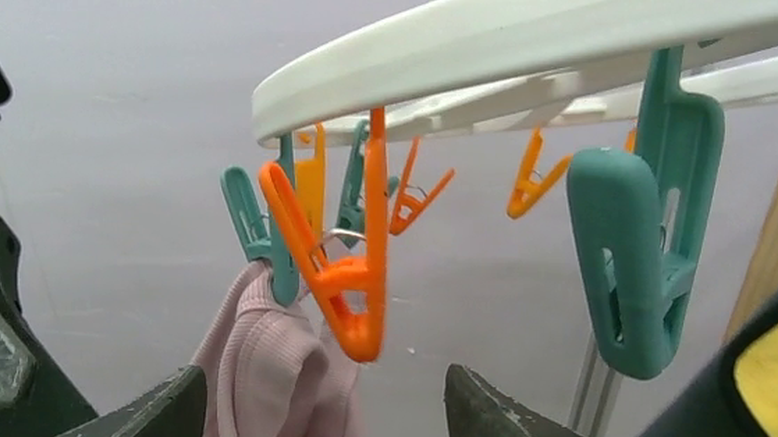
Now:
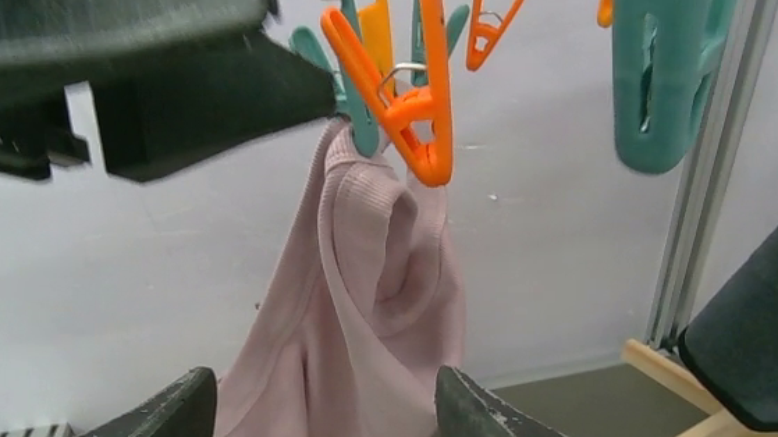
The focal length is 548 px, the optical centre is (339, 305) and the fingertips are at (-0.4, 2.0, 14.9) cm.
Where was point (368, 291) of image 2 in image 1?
out of view
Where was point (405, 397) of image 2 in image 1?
out of view
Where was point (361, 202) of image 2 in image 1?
[270, 353]
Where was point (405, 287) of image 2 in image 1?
out of view
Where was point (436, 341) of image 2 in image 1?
out of view
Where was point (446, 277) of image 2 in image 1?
out of view
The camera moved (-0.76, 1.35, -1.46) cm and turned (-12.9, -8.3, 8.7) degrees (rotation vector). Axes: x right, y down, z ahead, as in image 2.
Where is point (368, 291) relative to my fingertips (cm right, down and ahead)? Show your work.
Same point in image 1: out of view, so can't triangulate
Estimated depth ≈ 29.0 cm
Right of the camera = (x − centre x) × depth ÷ focal length = (368 − 339) × 29.0 ÷ 548 = 1.5 cm
Down from the camera = (y − centre y) × depth ÷ focal length = (291 − 305) × 29.0 ÷ 548 = -0.7 cm
From the fingertips = (right, down, depth) − fingertips = (1.5, -0.7, 29.0) − (-0.4, 2.0, 14.9) = (1.9, -2.7, 14.1) cm
Is that point where the fingertips would close? no
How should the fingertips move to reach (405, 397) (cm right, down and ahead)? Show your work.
Same point in image 1: out of view, so can't triangulate
Estimated depth ≈ 31.7 cm
Right of the camera = (x − centre x) × depth ÷ focal length = (405 − 339) × 31.7 ÷ 548 = 3.8 cm
Down from the camera = (y − centre y) × depth ÷ focal length = (397 − 305) × 31.7 ÷ 548 = 5.3 cm
From the fingertips = (right, down, depth) − fingertips = (3.8, 5.3, 31.7) − (-0.4, 2.0, 14.9) = (4.2, 3.3, 16.8) cm
Is that point where the fingertips would close? no
